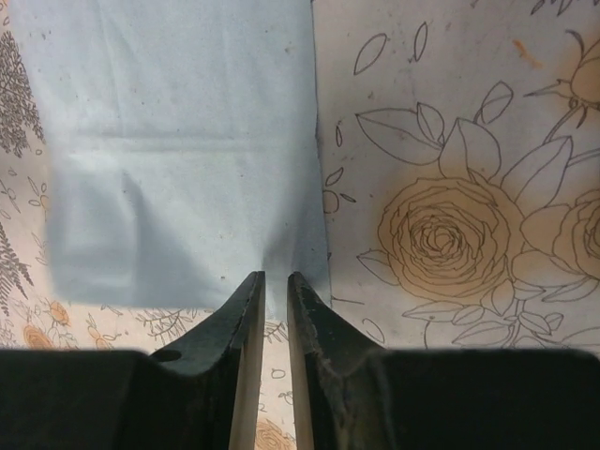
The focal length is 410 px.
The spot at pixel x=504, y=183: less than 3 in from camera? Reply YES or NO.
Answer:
NO
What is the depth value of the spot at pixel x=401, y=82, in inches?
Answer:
4.4 in
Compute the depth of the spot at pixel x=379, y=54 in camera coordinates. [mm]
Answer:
110 mm
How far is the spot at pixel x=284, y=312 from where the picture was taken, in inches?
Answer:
6.4 in
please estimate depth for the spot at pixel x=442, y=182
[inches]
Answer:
4.6 in
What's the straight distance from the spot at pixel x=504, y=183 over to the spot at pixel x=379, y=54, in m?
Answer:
0.048 m
